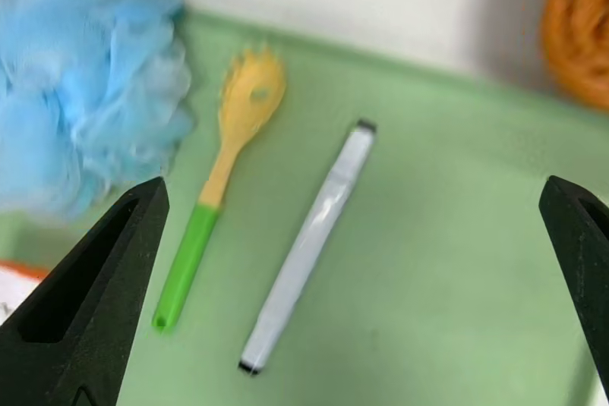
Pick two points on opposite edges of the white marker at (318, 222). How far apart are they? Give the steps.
Physical size ~ 16.4 cm
Edge pixels: (246, 371), (368, 122)
Apparent size = sqrt((368 - 246)**2 + (371 - 122)**2) = 277 px
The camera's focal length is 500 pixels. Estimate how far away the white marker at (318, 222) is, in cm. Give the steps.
Distance = focal length * physical size / apparent size = 500 * 16.4 / 277 = 29.6 cm
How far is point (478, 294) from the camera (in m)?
0.274
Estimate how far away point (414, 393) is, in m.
0.268
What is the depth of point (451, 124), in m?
0.297
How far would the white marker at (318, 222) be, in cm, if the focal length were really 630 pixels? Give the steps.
Distance = focal length * physical size / apparent size = 630 * 16.4 / 277 = 37.3 cm
